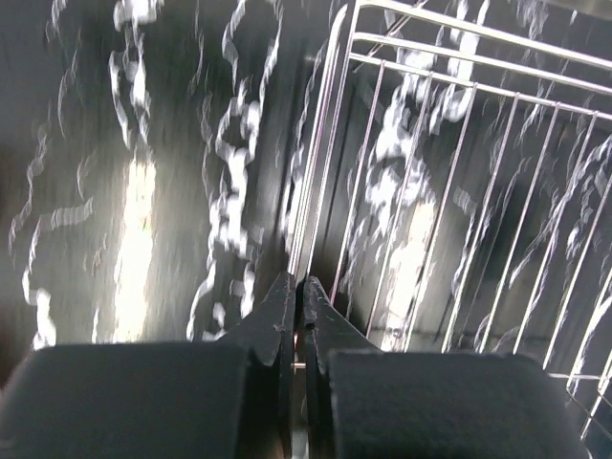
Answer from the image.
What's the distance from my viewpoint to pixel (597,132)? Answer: 26.7cm
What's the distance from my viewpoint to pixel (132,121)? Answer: 21.2cm
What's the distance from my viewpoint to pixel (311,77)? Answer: 22.2cm
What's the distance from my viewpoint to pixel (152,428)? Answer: 3.2cm
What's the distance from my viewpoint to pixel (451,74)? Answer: 23.5cm
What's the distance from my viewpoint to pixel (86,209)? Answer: 22.1cm
